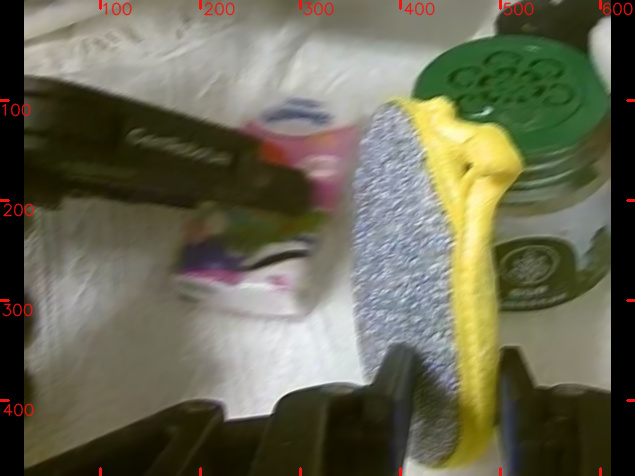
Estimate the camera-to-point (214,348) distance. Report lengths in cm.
25.8
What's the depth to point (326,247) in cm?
26.5
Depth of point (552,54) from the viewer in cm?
19.3
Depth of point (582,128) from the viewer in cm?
17.2
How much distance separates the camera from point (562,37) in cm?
20.0
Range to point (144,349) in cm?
27.0
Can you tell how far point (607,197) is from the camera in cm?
19.2
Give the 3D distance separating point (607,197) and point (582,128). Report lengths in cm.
3.3
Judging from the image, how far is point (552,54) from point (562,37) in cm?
1.3
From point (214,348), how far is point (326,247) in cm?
6.3
